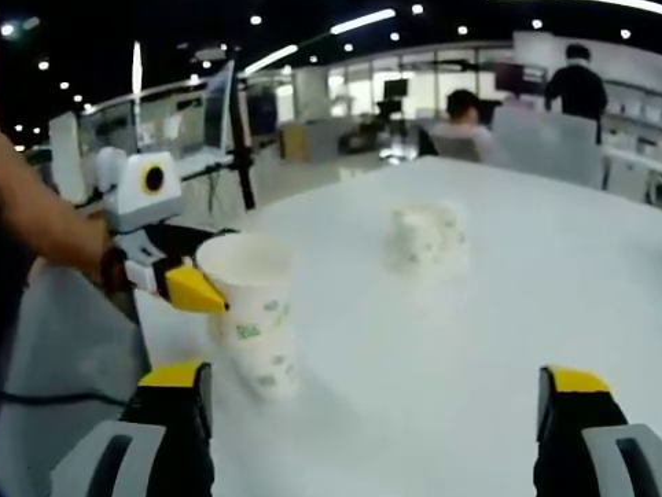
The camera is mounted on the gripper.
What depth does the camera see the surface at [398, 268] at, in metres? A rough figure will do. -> 0.43 metres
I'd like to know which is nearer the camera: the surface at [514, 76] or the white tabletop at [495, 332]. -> the white tabletop at [495, 332]
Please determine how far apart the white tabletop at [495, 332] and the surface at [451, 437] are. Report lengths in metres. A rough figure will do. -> 0.14 metres
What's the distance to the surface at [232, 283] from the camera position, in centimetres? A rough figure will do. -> 17 centimetres
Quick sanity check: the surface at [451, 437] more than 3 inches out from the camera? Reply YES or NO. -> YES
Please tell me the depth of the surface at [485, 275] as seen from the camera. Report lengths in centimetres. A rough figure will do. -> 38 centimetres
